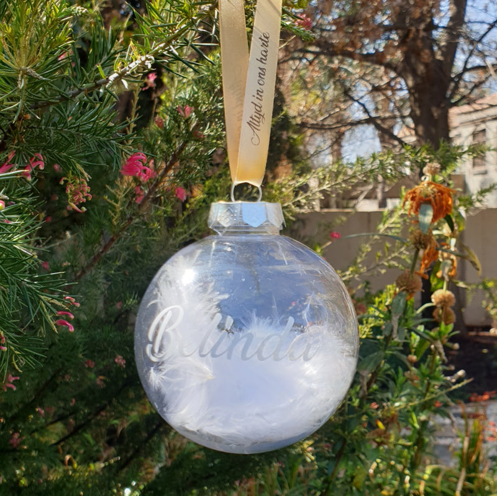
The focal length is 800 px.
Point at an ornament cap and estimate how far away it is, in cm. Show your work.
Pixel: (246, 216)
Opposite edges: (209, 216), (283, 218)
Apparent span = √((283 − 209)² + (218 − 216)²) = 74 px
True span ≈ 2.8 cm
Distance = focal length × true span ÷ apparent span = 800 × 2.8 ÷ 74 = 30.3 cm
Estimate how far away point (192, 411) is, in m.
0.275
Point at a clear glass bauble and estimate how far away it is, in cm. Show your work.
Pixel: (246, 336)
Opposite edges: (243, 451), (248, 203)
Apparent span = √((248 − 243)² + (451 − 203)²) = 248 px
True span ≈ 8.5 cm
Distance = focal length × true span ÷ apparent span = 800 × 8.5 ÷ 248 = 27.4 cm
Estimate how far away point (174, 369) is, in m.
0.274
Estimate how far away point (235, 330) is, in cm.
26.5
